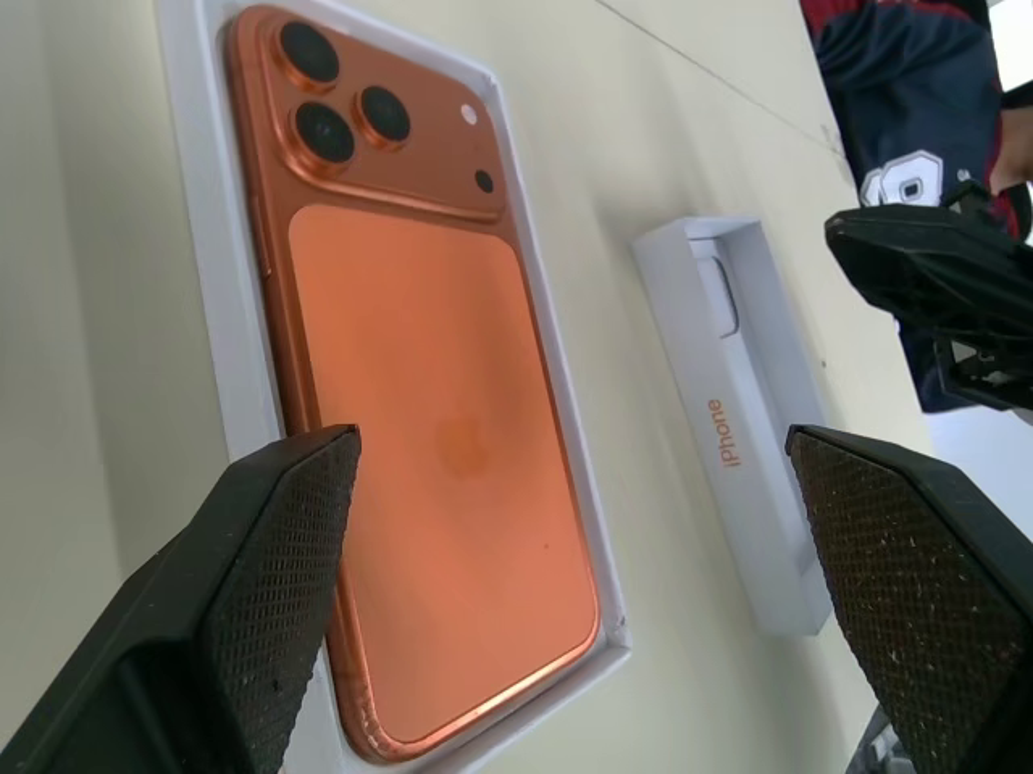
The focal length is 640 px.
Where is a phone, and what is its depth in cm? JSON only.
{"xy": [439, 552], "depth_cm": 13.1}
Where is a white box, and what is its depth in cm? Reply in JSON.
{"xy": [196, 128], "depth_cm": 12.9}
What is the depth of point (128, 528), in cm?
11.5
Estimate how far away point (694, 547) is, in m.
0.269
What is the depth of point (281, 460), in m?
0.078
